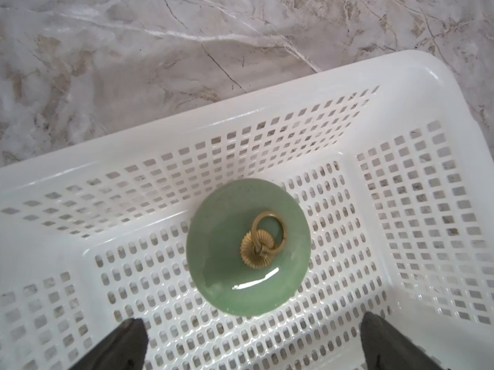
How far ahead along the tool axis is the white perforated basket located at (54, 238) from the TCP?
Approx. 7.7 centimetres.

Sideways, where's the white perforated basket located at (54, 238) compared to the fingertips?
Left 14.6 centimetres.

